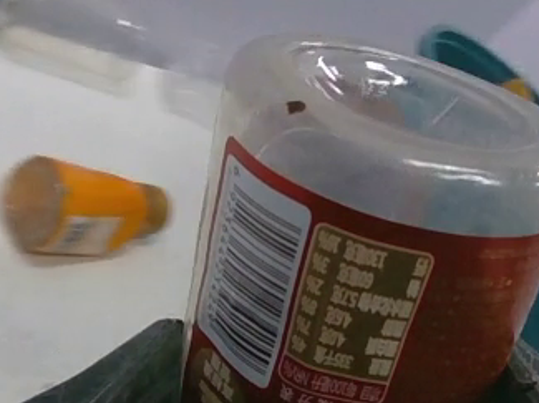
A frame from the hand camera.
<question>What distance is the orange bottle at (77, 206) from the camera at?</question>
<answer>0.473 m</answer>
<question>What's the end-to-end length of the orange bottle at (77, 206)?</question>
<answer>0.107 m</answer>
<question>narrower than 0.03 m, the orange bottle at (77, 206)?</question>
<answer>no</answer>
<question>Tell me how far it is between the orange bottle at (77, 206) and the red-labelled bottle at (375, 231).</question>
<answer>0.427 m</answer>
